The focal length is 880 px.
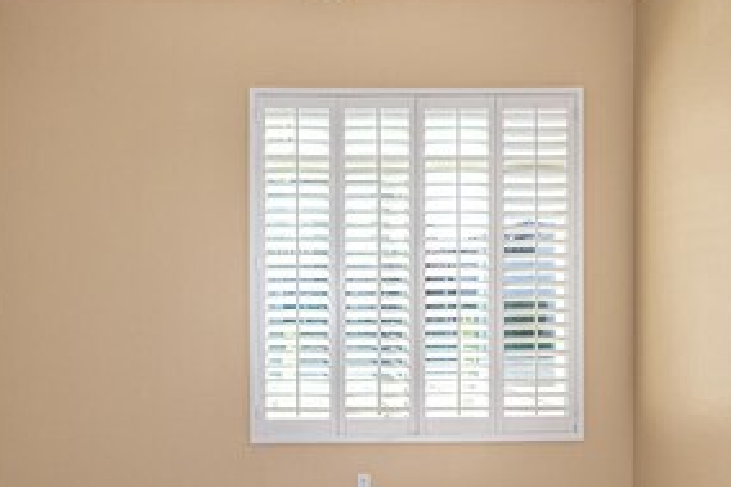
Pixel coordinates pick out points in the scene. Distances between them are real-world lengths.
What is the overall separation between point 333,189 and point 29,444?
2071 mm

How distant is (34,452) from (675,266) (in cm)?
334

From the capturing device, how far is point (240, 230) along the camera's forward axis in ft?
15.1

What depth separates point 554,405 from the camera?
15.3 ft

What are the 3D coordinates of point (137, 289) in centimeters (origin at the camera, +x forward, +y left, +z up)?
(455, 119, -25)

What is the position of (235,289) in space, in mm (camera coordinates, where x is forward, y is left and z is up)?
(4569, 682, -246)

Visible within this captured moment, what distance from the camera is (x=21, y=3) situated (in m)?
4.59

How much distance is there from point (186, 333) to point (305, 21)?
175 cm

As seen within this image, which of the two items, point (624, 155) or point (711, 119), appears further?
point (624, 155)

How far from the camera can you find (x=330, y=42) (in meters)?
4.72

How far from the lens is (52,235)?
14.9 feet

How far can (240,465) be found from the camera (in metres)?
4.54

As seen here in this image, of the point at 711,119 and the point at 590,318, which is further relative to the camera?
the point at 590,318

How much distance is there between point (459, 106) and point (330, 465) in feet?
6.56

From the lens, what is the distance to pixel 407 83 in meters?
4.73

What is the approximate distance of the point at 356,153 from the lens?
4653 mm

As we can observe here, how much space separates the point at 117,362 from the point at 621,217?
2.77 meters

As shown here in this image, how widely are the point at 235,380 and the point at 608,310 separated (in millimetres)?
2010

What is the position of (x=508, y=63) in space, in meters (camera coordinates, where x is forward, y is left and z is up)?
(4.80, -0.75, 0.94)

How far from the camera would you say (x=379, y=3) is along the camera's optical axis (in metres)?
4.76
